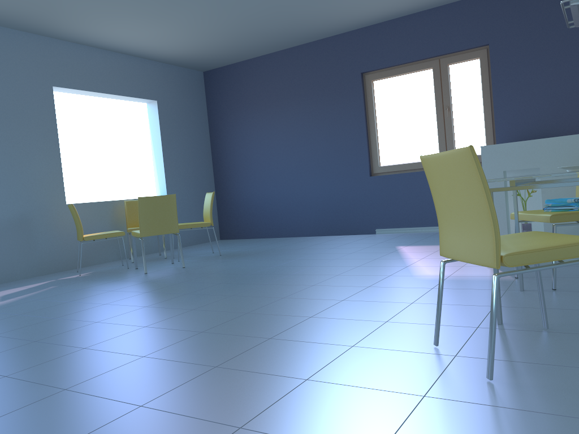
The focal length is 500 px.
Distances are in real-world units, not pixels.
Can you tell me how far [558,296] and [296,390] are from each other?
4.98 ft

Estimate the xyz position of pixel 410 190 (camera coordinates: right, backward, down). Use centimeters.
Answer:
(142, -589, -31)

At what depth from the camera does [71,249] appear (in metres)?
5.44

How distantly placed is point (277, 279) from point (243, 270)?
667 millimetres

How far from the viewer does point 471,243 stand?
1.57 m

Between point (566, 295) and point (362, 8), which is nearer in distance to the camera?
point (566, 295)

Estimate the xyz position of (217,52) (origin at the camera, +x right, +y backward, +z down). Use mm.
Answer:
(-930, -6471, -2127)

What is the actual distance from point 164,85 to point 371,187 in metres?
3.08

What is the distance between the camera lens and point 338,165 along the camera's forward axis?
636 centimetres

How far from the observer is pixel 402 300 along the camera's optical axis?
259 cm

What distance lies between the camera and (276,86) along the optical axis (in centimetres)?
674

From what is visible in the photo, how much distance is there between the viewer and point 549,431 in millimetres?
1172

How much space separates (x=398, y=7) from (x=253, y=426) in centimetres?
516

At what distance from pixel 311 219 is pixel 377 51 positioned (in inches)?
88.6

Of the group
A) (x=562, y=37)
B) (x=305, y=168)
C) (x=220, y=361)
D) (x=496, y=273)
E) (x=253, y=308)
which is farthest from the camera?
(x=305, y=168)

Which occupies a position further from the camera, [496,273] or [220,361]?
[220,361]

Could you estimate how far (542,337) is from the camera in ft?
6.00

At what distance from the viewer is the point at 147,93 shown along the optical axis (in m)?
6.47

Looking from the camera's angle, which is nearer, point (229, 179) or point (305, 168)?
point (305, 168)

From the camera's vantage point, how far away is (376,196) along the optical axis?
20.1 feet

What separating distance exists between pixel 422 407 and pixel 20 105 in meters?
5.07

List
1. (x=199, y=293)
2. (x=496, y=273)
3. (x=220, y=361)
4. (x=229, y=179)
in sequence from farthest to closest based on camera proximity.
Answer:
(x=229, y=179), (x=199, y=293), (x=220, y=361), (x=496, y=273)

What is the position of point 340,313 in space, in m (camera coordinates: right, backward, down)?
(0.25, -2.45, 0.47)
